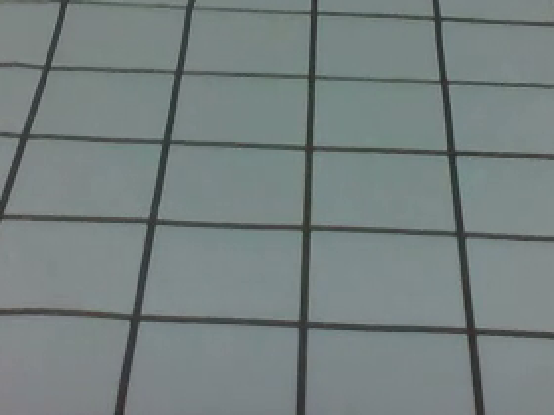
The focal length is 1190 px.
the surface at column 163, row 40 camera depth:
430 mm
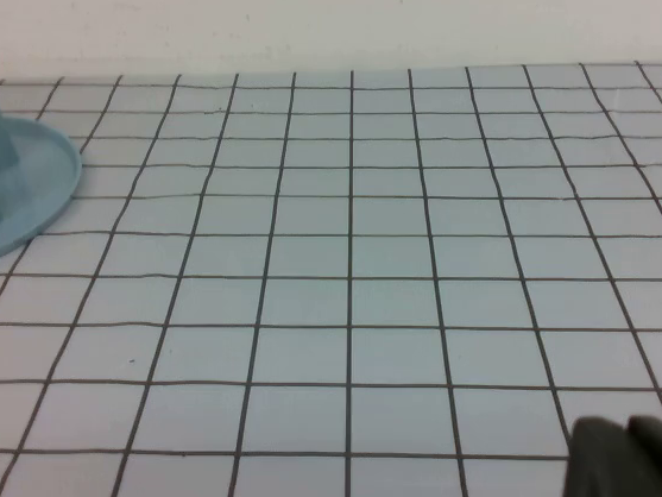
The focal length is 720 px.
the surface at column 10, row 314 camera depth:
369 mm
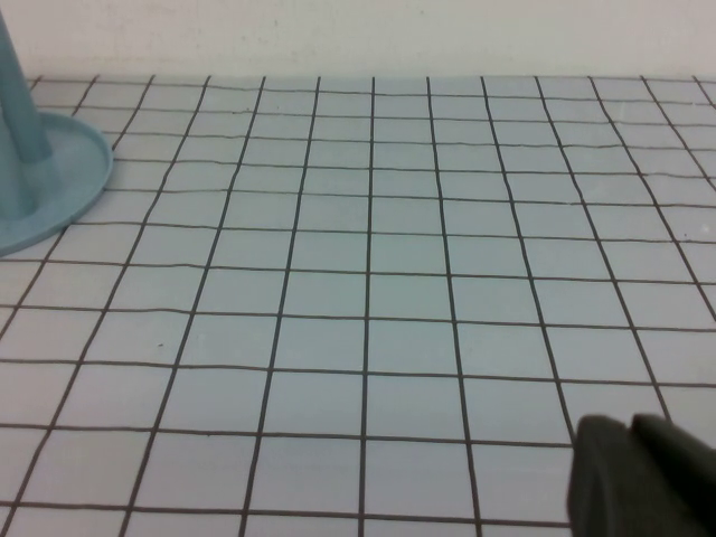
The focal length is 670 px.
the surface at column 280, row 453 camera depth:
302 mm
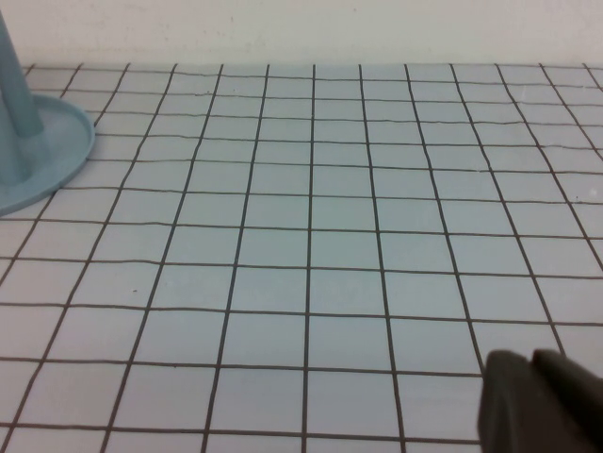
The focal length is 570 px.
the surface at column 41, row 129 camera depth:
463 mm
